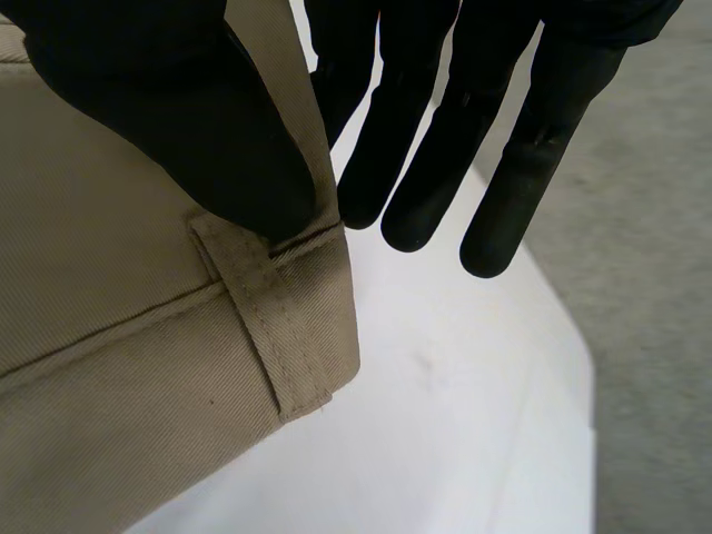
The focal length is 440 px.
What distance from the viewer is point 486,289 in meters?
0.463

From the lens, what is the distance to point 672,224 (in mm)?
549

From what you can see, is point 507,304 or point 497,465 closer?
point 497,465

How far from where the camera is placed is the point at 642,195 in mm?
553

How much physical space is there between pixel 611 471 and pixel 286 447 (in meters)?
0.718

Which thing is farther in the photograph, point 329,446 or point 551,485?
point 551,485

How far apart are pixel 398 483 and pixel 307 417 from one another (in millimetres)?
73

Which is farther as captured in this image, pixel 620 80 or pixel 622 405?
pixel 622 405

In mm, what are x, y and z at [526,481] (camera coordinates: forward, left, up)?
(347, -139, -174)

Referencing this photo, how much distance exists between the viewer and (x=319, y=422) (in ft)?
0.761

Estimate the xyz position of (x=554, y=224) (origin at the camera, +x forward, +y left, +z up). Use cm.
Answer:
(61.6, -28.5, 5.5)

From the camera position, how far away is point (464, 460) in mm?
304

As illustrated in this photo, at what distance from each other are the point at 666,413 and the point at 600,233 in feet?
0.955

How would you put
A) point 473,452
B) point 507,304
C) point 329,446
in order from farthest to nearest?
point 507,304, point 473,452, point 329,446

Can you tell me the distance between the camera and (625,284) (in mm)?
600

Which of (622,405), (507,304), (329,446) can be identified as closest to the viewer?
(329,446)

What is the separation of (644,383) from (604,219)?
0.256 m

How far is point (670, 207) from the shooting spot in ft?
1.785

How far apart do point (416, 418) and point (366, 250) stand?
0.412 feet

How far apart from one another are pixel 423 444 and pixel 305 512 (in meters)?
0.103

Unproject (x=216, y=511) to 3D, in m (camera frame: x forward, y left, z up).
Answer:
(0.176, 0.055, -0.100)

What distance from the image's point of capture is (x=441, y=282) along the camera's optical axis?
0.397 m

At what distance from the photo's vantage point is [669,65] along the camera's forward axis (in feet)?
1.628
